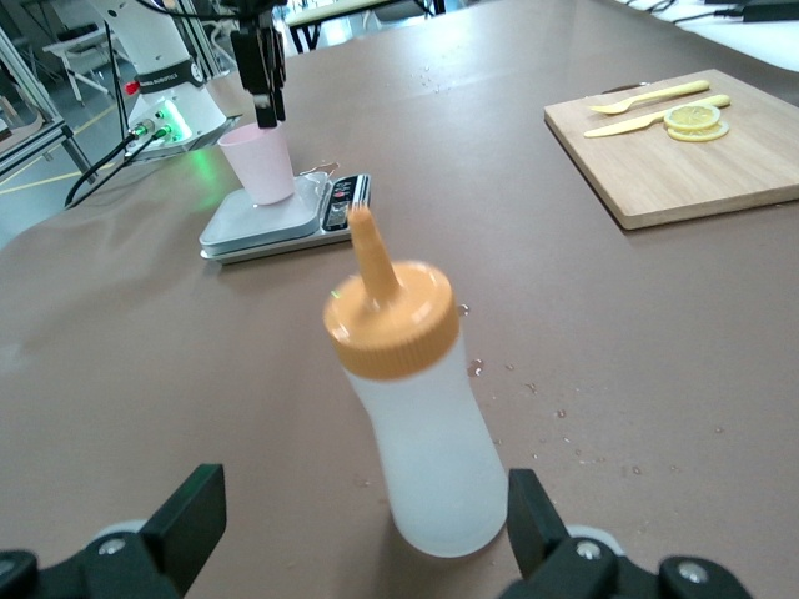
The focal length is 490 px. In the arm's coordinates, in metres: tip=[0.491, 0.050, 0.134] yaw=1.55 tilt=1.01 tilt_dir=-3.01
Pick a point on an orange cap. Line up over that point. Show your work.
Orange cap: pixel (392, 323)
Going straight down, the gripper lands: below the image
Gap right in the image ~ 0.015 m
Gap up in the image ~ 0.043 m
Image right, in the arm's axes = (cos(yaw), sin(yaw)) = (cos(1.55), sin(1.55)) = (0.021, 1.000)
Image up, in the arm's axes = (-sin(yaw), cos(yaw)) = (-1.000, 0.021)
Move = gap right * image right + gap up * image up = 0.015 * (0.021, 1.000) + 0.043 * (-1.000, 0.021) = (-0.043, 0.016) m
New position = tip + move = (0.491, 0.050) + (-0.043, 0.016) = (0.448, 0.066) m
Length of the move = sqrt((-0.043)**2 + 0.016**2) = 0.046 m
Lined up already (within 0.02 m)? 0.046 >= 0.02, so no
